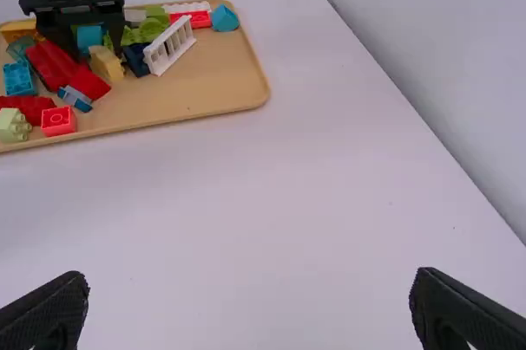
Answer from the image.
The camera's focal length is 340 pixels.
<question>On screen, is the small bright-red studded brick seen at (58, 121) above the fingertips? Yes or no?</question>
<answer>Yes</answer>
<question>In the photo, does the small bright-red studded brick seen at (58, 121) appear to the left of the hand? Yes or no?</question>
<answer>yes</answer>
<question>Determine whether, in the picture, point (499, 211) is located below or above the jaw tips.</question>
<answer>Above</answer>
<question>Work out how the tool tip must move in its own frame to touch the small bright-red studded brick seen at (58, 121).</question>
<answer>Left: 8.8 inches, then down: 2.1 inches, then forward: 12.0 inches</answer>
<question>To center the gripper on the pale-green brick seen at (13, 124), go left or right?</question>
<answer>Left!</answer>
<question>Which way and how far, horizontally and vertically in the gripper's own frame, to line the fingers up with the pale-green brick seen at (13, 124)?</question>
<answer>Left: 10.6 inches, then down: 2.1 inches</answer>
